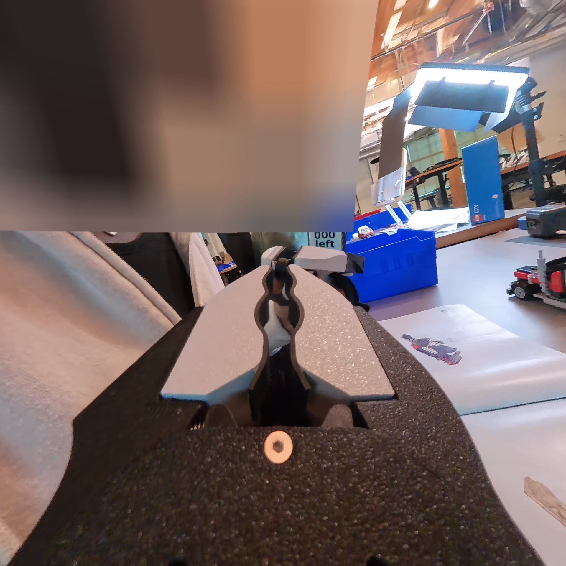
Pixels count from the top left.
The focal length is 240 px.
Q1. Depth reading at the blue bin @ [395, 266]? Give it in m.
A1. about 0.446 m

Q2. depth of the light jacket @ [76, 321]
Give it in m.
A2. about 0.147 m

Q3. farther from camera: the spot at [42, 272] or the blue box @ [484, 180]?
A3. the blue box @ [484, 180]

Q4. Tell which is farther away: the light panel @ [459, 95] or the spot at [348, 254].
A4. the light panel @ [459, 95]

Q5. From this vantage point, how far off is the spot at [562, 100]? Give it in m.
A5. about 3.996 m

